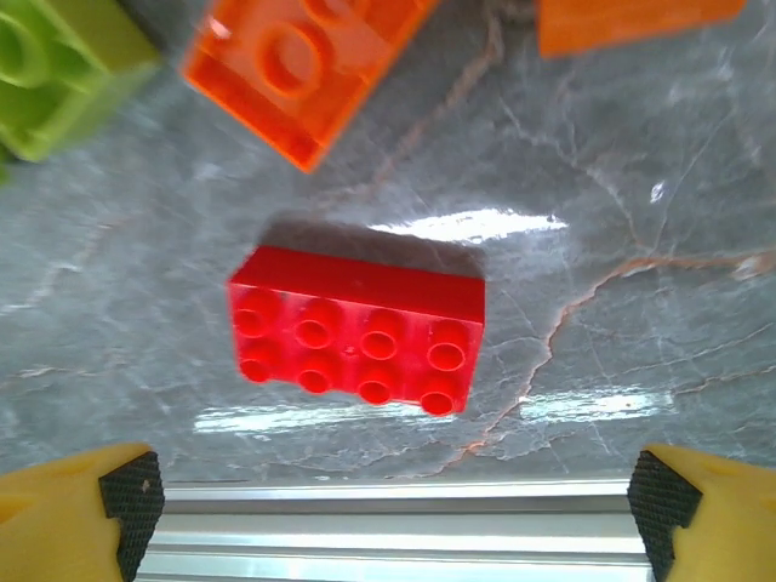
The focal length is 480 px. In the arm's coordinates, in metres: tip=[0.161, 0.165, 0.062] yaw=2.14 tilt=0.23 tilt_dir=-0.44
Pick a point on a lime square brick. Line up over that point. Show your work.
Lime square brick: pixel (76, 57)
Where the gripper would land: (418, 362)
Offset right in the image ≈ -0.066 m
Offset up in the image ≈ 0.069 m
Image right, in the arm's axes = (cos(yaw), sin(yaw)) = (cos(2.14), sin(2.14)) = (-0.539, 0.842)
Image up, in the arm's axes = (-sin(yaw), cos(yaw)) = (-0.842, -0.539)
Move = offset right × image right + offset up × image up = -0.066 × (-0.539, 0.842) + 0.069 × (-0.842, -0.539) = (-0.023, -0.093) m
Target = tip + move = (0.161, 0.165) + (-0.023, -0.093) = (0.138, 0.072) m
Length of the move = √((-0.023)² + (-0.093)²) = 0.096 m
Lined up to begin with (within 0.02 m)? 0.096 ≥ 0.02, so no
